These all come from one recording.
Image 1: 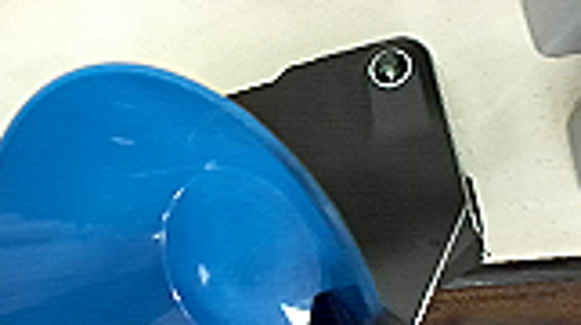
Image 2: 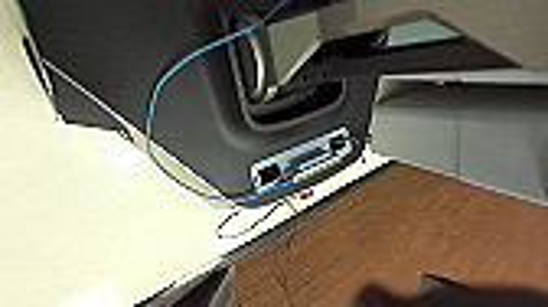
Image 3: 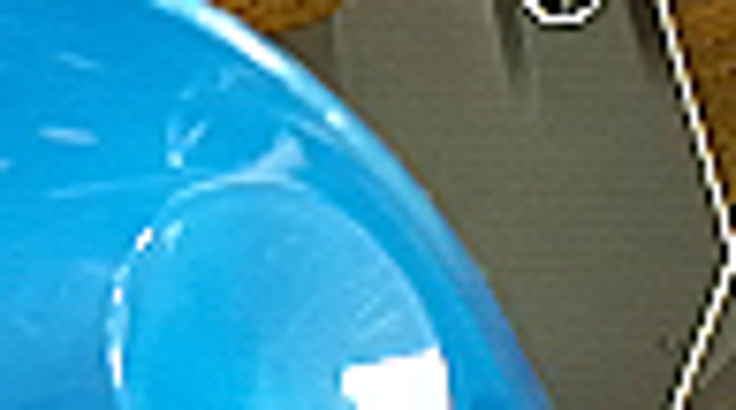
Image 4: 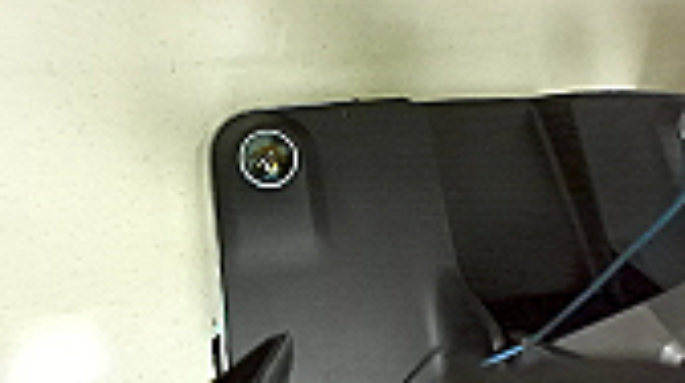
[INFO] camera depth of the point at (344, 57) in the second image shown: 12.7 inches
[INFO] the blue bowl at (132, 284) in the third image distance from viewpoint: 7.7 inches
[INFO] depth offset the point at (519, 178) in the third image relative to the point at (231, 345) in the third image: 10.5 inches
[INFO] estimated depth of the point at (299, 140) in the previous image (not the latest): 6.0 inches
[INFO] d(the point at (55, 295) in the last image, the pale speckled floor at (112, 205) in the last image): 6.1 inches
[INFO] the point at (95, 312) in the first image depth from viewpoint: 6.8 inches
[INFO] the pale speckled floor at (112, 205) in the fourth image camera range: 22.8 inches
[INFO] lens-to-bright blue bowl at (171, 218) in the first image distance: 7.3 inches
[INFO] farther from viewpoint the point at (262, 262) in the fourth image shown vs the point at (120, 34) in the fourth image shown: the point at (120, 34) in the fourth image shown
